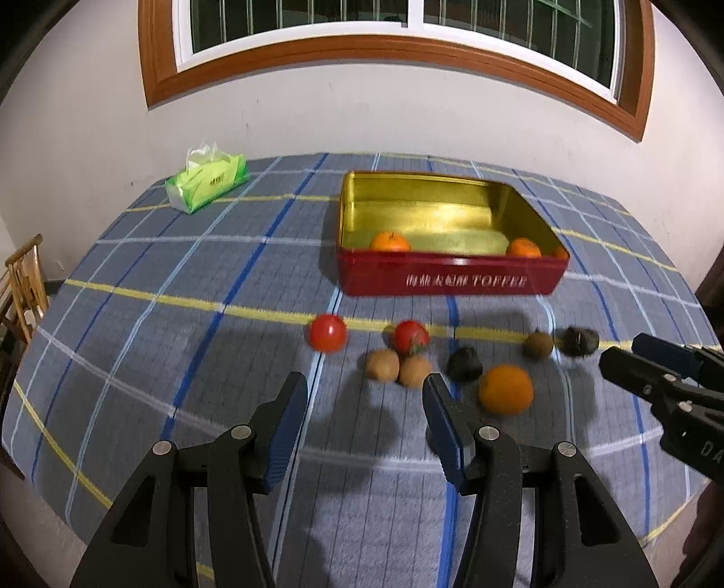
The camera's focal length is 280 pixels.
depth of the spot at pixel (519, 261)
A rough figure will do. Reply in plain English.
Somewhere near 22 cm.
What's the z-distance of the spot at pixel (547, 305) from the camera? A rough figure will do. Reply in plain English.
The depth is 24 cm.
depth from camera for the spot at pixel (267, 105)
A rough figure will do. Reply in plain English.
54 cm, roughly.
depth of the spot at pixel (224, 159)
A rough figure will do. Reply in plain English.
Close to 38 cm.
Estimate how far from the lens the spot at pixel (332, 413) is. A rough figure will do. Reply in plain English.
That's 18 cm.
